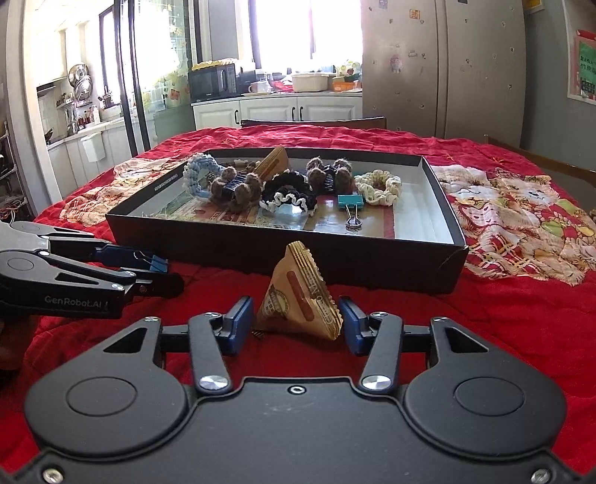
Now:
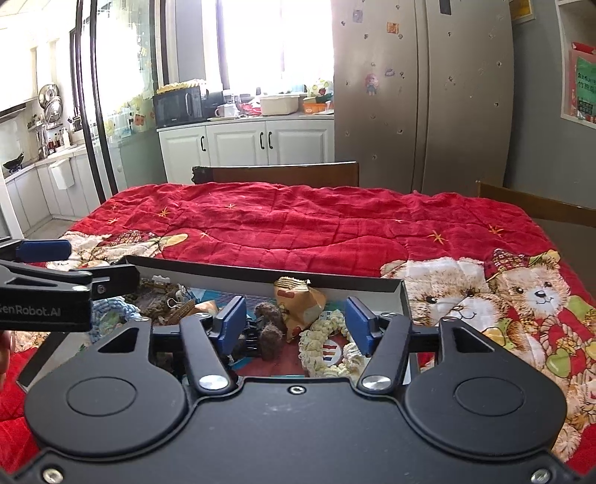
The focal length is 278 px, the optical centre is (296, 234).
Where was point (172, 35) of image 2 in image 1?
[205, 17]
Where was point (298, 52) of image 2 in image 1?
[327, 36]
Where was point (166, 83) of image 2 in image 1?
[200, 61]
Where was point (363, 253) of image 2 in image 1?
hidden
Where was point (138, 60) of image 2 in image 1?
[173, 39]
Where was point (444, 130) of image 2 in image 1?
[462, 107]
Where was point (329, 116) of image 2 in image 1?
[357, 93]
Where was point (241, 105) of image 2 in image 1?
[273, 82]
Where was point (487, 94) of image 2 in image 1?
[501, 76]
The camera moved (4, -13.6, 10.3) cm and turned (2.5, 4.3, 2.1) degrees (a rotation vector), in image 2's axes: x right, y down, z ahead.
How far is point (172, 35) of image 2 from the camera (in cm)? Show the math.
Same point in image 1: (205, 17)
Lens distortion: too large to triangulate
Depth by eye ≈ 176.1 cm
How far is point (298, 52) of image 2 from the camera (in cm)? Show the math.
Same point in image 1: (327, 36)
Lens distortion: too large to triangulate
Depth by eye ≈ 179.4 cm
